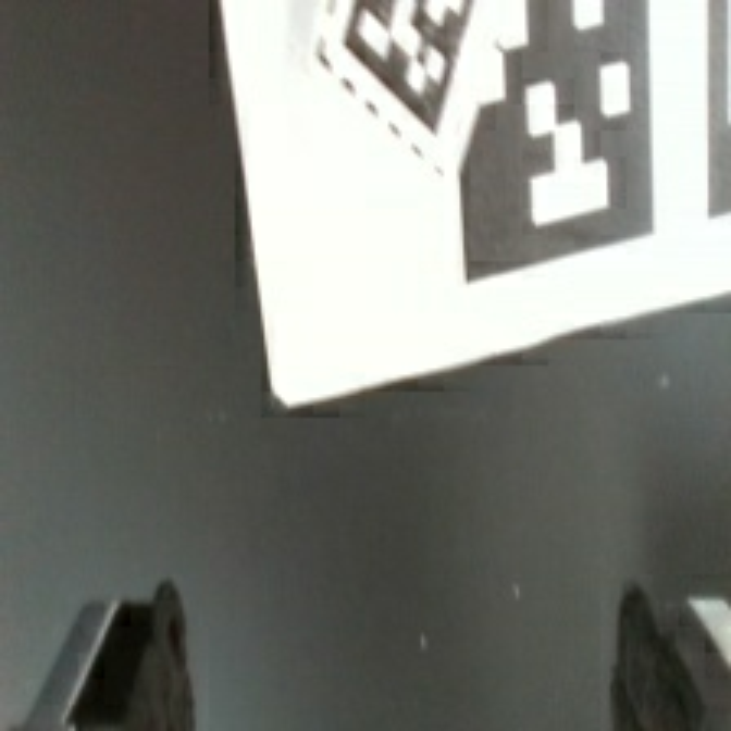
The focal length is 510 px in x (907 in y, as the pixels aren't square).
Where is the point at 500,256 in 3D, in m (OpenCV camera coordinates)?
(0.033, -0.015, 0.131)

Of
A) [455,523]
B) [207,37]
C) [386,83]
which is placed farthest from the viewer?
[455,523]

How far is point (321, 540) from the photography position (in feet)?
0.466

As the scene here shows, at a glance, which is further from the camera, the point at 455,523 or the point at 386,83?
the point at 455,523

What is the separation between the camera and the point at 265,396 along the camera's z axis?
0.445 ft

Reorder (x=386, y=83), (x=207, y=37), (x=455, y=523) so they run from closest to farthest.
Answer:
1. (x=386, y=83)
2. (x=207, y=37)
3. (x=455, y=523)

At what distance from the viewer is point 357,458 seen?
13.9cm

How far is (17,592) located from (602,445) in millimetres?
162

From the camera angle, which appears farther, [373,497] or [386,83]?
[373,497]

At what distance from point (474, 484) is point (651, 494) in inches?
1.90

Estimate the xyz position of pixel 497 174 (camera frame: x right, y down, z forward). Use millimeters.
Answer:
(31, -26, 128)

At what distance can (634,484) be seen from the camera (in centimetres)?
14.1

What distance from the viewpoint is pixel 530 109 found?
0.413 feet

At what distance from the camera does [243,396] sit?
5.33 inches

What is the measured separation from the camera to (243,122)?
0.125 meters

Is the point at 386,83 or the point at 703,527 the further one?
the point at 703,527

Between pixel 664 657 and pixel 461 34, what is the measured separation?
0.216 feet

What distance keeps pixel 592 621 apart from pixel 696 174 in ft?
0.239

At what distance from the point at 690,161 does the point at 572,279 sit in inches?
1.27

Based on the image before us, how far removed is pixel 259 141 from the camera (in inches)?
4.95

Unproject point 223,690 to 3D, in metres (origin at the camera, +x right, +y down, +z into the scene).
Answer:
(-0.042, 0.053, 0.149)

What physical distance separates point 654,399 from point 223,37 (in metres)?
0.121

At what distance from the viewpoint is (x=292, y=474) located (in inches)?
5.47
